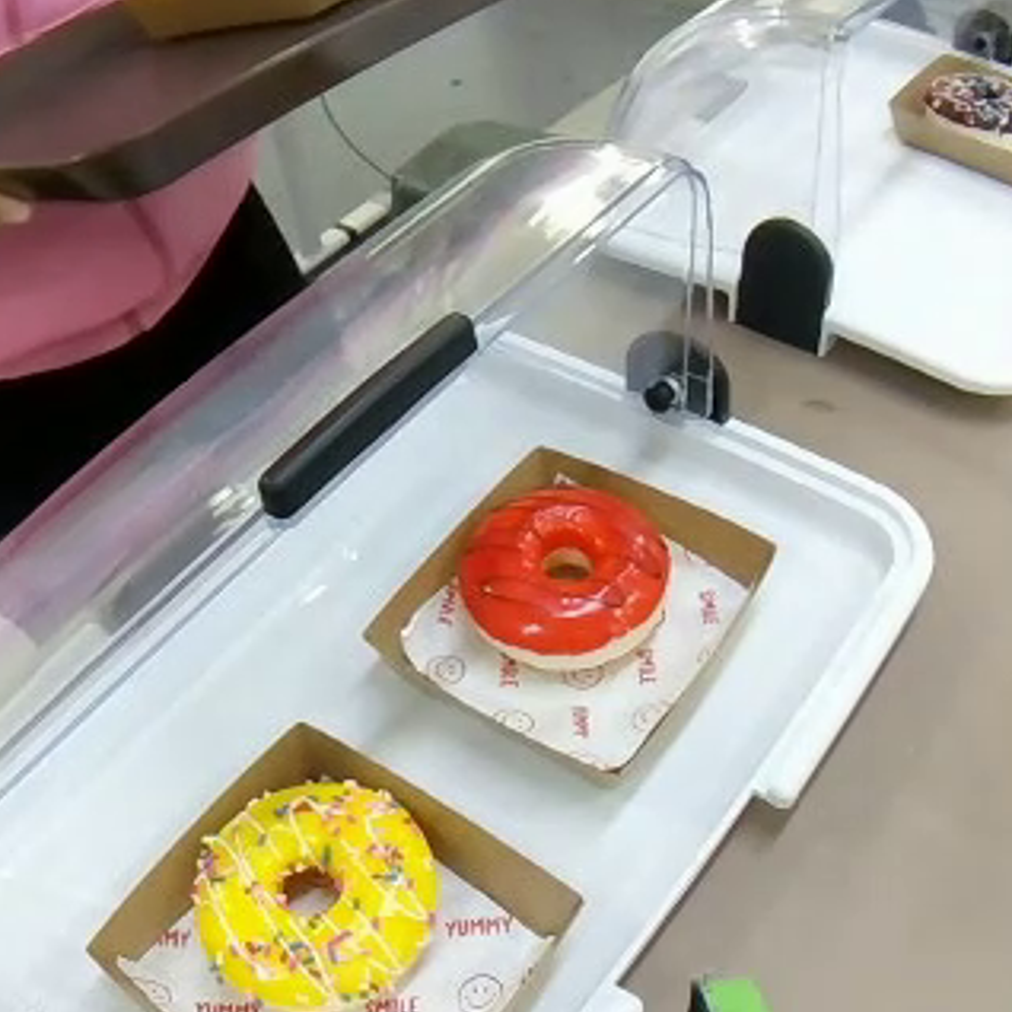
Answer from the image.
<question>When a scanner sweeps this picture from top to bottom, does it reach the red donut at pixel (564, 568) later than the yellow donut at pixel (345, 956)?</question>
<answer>No</answer>
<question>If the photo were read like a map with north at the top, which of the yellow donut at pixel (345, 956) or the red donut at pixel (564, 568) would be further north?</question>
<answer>The red donut</answer>
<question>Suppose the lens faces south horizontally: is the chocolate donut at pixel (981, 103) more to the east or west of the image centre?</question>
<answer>West</answer>
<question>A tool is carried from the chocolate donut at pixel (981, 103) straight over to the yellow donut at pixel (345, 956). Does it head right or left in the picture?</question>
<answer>Left</answer>
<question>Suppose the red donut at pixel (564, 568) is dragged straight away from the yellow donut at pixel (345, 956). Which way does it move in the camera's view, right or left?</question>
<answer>Right</answer>
